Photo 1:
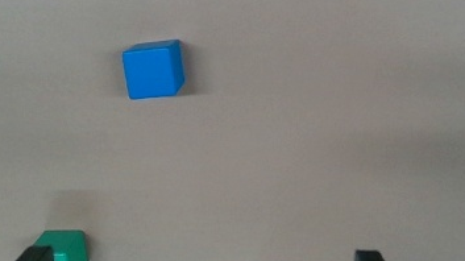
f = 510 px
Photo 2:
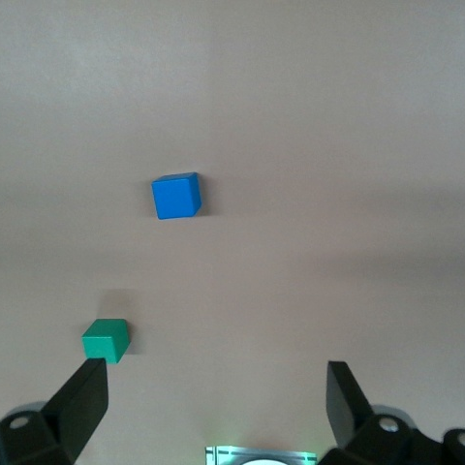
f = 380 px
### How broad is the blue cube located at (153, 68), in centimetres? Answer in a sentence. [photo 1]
I'd estimate 6.5 cm.

